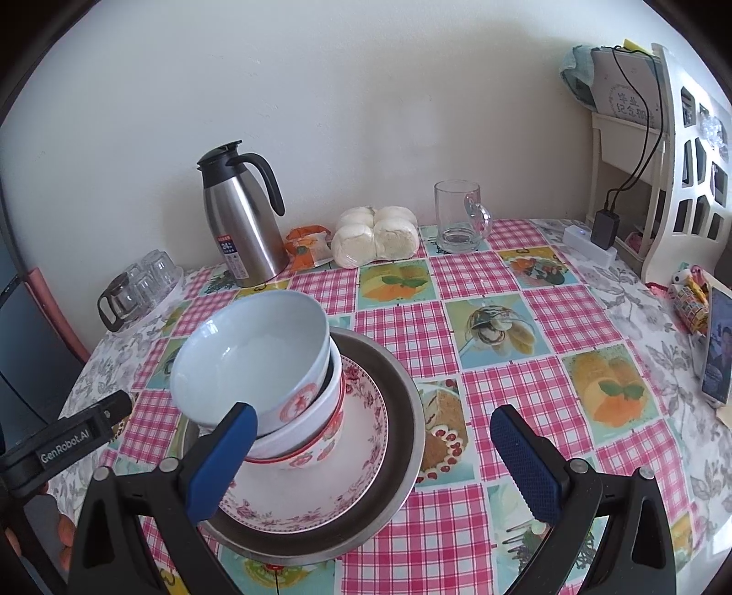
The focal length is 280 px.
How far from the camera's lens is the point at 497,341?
1.029 feet

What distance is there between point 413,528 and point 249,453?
5.87 inches

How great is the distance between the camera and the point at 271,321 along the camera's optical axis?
203 mm

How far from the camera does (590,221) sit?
0.508m

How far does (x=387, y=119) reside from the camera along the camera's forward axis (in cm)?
45.3

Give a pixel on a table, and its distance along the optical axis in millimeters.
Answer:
(549, 321), 319 millimeters

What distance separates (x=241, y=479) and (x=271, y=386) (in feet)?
0.383

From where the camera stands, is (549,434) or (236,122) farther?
(236,122)

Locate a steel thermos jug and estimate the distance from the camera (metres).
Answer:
[243,215], 0.434 metres

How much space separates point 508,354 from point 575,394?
0.095m

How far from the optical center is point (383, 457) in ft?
0.614

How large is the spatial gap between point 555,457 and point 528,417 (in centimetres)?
20.5

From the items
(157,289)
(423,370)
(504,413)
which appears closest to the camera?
(504,413)

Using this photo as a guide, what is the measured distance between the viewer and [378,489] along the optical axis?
0.172 meters

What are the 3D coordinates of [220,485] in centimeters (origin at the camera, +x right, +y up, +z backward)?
(-4.9, -5.3, -7.0)

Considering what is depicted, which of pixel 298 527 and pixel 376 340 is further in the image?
pixel 376 340

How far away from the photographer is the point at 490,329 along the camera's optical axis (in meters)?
0.329

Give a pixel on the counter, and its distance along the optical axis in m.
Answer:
(526, 330), 0.316 m

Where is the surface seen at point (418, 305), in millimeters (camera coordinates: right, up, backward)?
(65, 24, -386)

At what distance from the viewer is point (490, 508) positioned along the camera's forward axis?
0.183 meters
